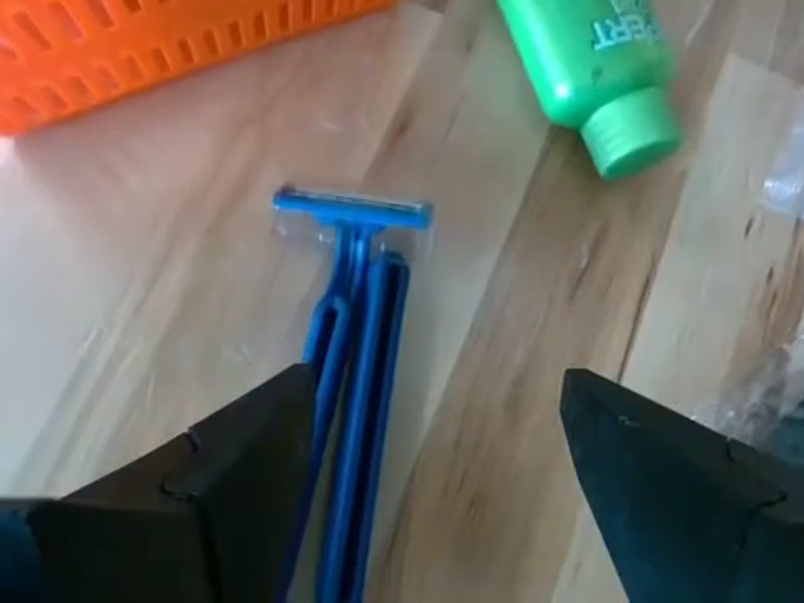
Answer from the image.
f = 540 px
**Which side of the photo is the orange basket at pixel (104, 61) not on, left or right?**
Right

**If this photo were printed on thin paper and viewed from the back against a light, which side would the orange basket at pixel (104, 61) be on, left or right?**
Right

